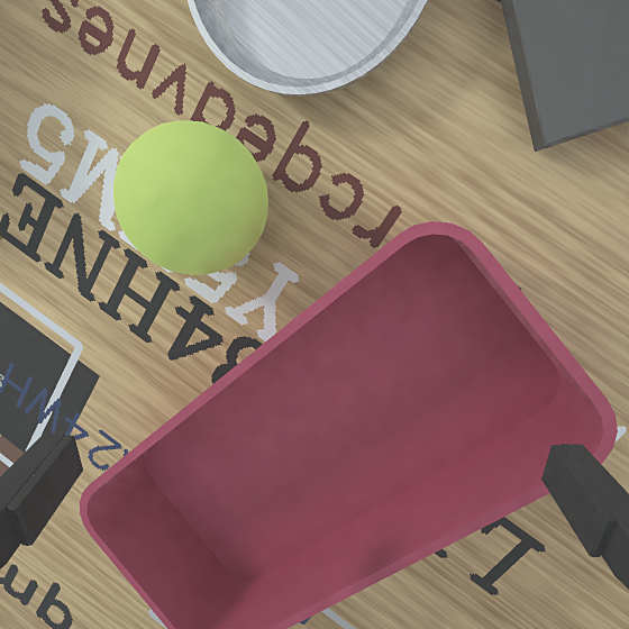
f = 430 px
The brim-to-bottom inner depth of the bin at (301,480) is 34mm.
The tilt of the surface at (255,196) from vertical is 12°.
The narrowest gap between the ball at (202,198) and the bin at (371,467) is 25mm.
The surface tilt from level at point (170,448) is 0°.
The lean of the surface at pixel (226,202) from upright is 40°.
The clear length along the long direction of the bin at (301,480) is 157mm.
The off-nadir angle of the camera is 18°.
